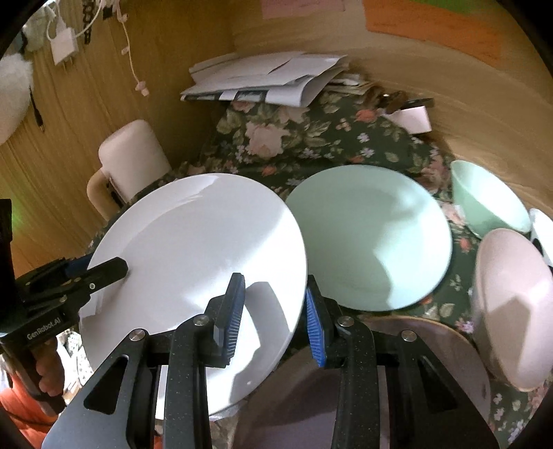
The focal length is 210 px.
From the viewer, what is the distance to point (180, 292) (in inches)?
5.74

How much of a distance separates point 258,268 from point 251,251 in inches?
0.58

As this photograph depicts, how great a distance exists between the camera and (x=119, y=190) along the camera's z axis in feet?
0.771

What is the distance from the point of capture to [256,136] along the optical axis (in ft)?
0.849

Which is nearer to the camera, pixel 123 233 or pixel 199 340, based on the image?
pixel 199 340

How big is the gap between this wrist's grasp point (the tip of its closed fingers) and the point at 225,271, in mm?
35

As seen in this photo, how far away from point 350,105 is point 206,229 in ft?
0.640

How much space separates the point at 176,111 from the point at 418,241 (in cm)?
37.9

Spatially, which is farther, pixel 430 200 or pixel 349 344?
pixel 430 200

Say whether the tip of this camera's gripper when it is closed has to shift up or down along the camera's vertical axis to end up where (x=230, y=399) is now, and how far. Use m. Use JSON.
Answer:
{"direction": "down", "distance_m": 0.045}

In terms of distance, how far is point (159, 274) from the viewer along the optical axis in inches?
6.31

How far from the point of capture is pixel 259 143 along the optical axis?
264mm

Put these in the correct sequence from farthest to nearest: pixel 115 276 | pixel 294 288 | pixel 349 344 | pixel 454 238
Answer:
pixel 454 238, pixel 115 276, pixel 294 288, pixel 349 344

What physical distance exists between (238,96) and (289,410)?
0.297m

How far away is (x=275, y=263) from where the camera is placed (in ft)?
0.410

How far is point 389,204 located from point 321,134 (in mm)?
113

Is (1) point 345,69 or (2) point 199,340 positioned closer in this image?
(2) point 199,340

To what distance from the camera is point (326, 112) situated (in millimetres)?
206

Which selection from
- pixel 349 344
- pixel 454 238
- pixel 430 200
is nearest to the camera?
pixel 349 344

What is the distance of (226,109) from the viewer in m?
0.252

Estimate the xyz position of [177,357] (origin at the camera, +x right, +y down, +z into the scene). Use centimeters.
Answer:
(-3.0, 4.2, 5.6)

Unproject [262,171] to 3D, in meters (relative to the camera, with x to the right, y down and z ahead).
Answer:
(-0.011, -0.083, 0.299)

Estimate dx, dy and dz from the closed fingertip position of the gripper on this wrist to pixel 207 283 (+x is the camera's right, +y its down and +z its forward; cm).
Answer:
(-4.6, 0.1, 1.4)

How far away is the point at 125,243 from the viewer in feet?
0.586

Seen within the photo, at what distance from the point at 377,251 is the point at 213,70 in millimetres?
385

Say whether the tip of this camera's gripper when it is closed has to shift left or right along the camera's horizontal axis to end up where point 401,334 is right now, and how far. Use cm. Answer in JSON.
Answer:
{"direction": "right", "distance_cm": 5.1}

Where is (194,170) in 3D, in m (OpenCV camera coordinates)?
(-0.113, -0.087, 0.295)
